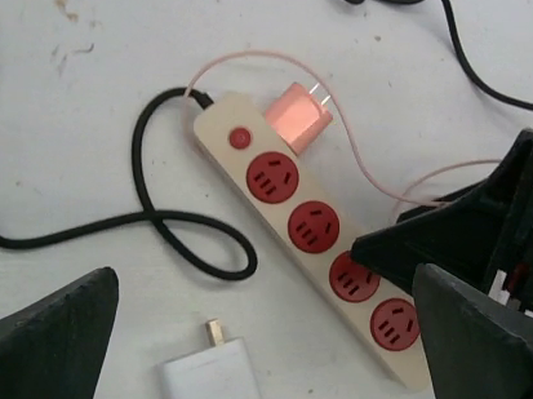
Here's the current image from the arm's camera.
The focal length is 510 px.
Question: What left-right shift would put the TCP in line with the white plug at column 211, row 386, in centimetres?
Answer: 4.2 centimetres to the left, more or less.

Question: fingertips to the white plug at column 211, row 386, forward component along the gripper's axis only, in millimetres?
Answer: Looks like 33 millimetres.

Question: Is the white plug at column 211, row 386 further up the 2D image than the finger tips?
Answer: No.

